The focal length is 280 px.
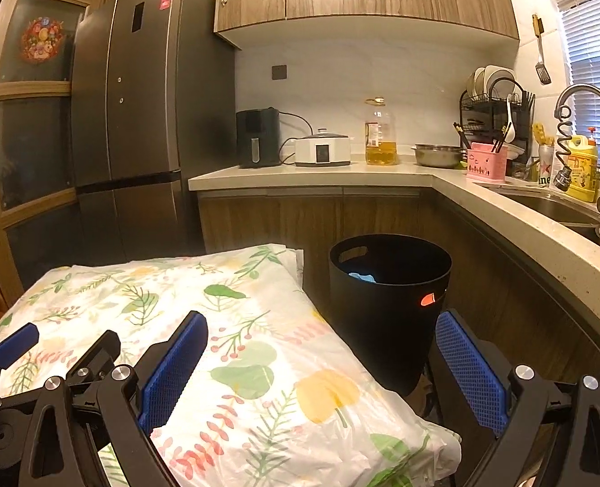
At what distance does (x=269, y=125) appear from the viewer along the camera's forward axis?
1341 millimetres

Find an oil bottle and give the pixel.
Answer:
[381, 137]

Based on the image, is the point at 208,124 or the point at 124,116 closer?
the point at 124,116

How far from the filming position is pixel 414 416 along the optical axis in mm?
275

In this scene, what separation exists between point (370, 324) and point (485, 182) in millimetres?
729

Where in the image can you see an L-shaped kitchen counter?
[458, 183]

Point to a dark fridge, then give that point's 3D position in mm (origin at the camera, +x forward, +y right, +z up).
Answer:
(142, 101), at (898, -655, 572)

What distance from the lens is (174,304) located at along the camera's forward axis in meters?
0.476

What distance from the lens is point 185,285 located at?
0.546m

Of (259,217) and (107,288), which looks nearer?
(107,288)

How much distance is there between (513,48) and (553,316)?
1.480 m

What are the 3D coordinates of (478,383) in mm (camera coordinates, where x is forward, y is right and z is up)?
(76, 63, -51)

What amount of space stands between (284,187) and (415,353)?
2.628ft

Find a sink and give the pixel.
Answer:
[548, 208]

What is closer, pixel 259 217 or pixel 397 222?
pixel 397 222

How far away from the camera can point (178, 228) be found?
108.1cm

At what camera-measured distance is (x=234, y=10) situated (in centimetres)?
99.9

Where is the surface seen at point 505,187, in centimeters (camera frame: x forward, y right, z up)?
(76.6, 71.1, 19.6)

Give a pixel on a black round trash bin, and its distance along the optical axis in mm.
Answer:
[381, 330], 420 mm

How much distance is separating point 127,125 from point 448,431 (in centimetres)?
136.7

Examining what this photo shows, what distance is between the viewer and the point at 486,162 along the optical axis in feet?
2.619

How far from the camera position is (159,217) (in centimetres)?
107.1
